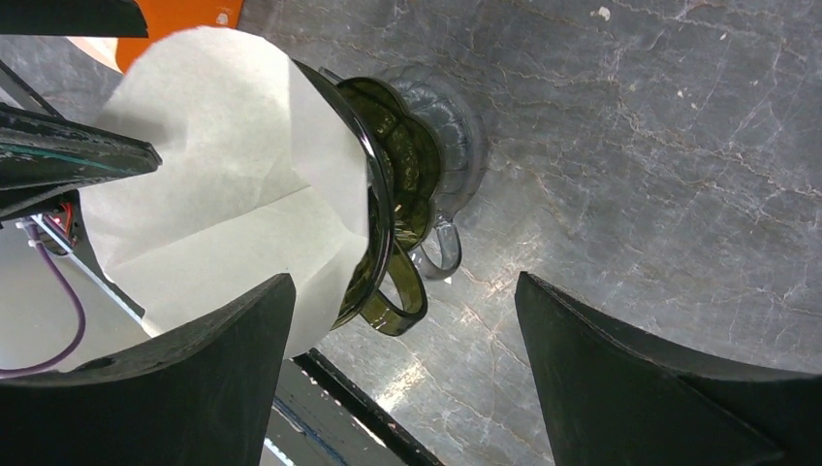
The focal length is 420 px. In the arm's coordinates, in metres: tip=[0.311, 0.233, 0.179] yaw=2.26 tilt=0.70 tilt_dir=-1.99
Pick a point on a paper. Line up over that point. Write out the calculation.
Paper: pixel (209, 209)
Where the gripper would land: (486, 199)
Error right in the picture ≈ -0.069 m
Error up in the picture ≈ 0.026 m, after correcting for the viewing angle (in raw pixels, the point is below the landing spot)
Picture right, in the arm's axes = (cos(yaw), sin(yaw)) = (cos(2.26), sin(2.26)) = (-0.636, 0.772)
Picture up, in the arm's axes = (-sin(yaw), cos(yaw)) = (-0.772, -0.636)
Move = error right * picture right + error up * picture up = -0.069 * (-0.636, 0.772) + 0.026 * (-0.772, -0.636) = (0.024, -0.070) m
Target = tip + move = (0.311, 0.233) + (0.024, -0.070) = (0.335, 0.163) m
Length of the move = sqrt(0.024^2 + (-0.070)^2) = 0.074 m
Lined up to begin with (within 0.02 m)? 0.074 >= 0.02, so no
